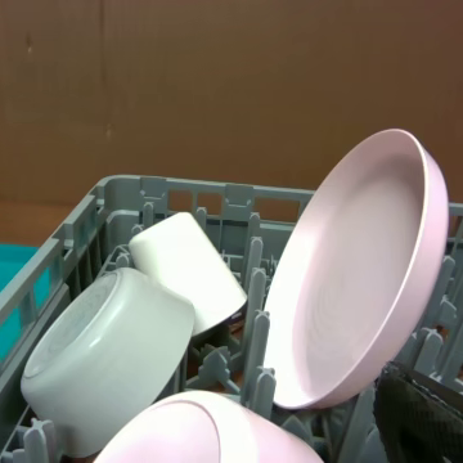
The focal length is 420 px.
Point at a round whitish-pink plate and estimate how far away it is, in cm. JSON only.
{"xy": [359, 265], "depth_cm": 28.0}
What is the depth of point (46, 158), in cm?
62.8
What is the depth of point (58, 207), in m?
0.64
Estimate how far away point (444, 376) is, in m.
0.33
